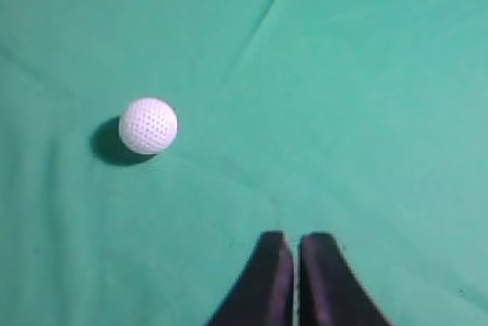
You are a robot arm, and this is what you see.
How far back from the lens is the ball? No need to be exact.
Roughly 46 cm.
Exceeds 8 cm in width: the ball? (yes/no)
No.
